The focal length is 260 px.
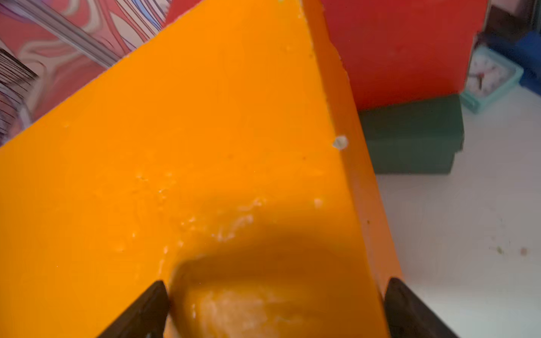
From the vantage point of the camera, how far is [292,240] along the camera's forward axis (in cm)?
8.3

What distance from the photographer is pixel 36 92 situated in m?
0.600

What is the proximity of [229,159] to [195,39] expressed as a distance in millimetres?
49

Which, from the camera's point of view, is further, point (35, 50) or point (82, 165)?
point (35, 50)

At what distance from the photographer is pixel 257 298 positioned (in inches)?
3.42

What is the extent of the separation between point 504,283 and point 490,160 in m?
0.132

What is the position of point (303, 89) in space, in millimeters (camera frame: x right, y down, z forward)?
(11, -25, 82)

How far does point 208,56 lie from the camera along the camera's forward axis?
3.87 inches

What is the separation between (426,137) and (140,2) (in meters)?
0.609

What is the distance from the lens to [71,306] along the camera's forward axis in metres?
0.134

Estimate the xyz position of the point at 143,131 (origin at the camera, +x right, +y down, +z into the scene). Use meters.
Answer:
(-0.055, -0.016, 0.112)

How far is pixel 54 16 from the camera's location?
59.6cm

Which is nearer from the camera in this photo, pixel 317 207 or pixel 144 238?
pixel 317 207

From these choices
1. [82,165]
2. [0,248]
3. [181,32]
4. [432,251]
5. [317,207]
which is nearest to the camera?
[317,207]

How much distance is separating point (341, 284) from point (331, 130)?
0.043 m

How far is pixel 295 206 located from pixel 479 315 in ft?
1.055

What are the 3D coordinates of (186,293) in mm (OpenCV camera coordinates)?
(-31, 42, 99)

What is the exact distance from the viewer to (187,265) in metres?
0.099

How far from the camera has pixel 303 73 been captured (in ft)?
0.270

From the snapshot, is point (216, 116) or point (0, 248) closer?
point (216, 116)

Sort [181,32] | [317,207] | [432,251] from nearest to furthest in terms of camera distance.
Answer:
1. [317,207]
2. [181,32]
3. [432,251]

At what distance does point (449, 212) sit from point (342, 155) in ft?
1.038

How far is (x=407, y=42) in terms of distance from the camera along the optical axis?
196mm
